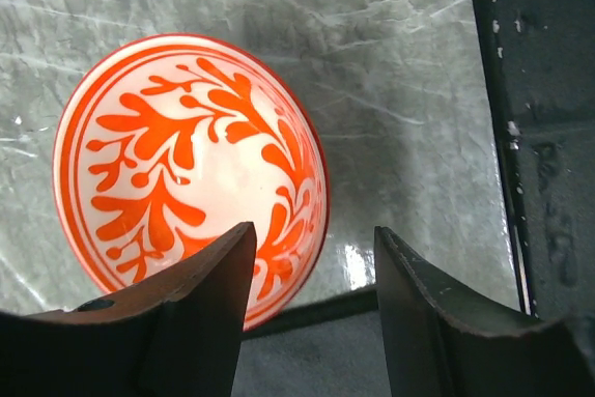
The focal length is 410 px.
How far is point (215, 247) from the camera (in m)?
0.118
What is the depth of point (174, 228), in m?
0.195
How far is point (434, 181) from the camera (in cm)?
18.9
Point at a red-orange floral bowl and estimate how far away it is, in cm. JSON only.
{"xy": [182, 141], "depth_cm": 19.2}
